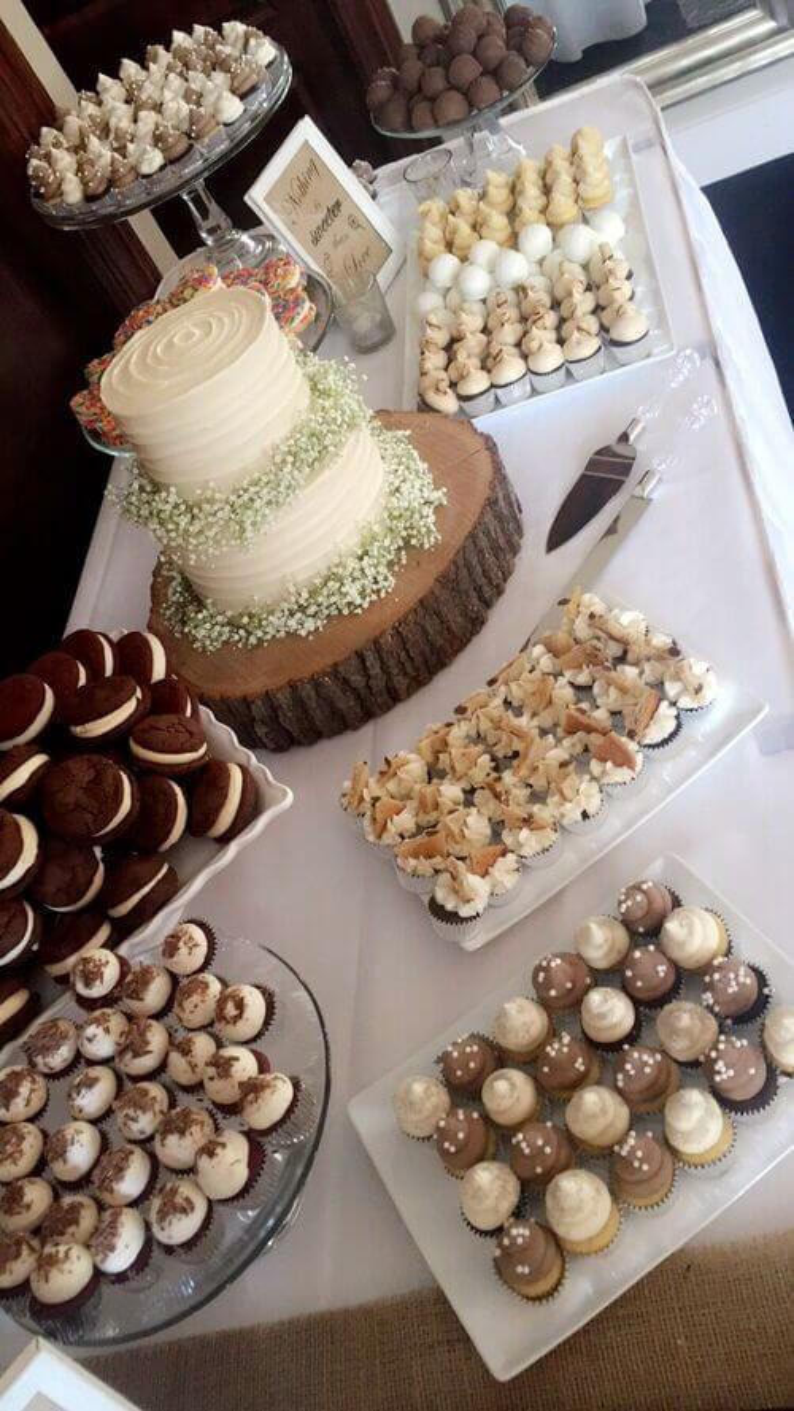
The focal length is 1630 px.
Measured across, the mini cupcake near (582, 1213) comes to 5.0 centimetres.
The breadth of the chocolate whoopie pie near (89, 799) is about 6.3 centimetres.
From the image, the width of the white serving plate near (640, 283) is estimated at 25.9 centimetres.
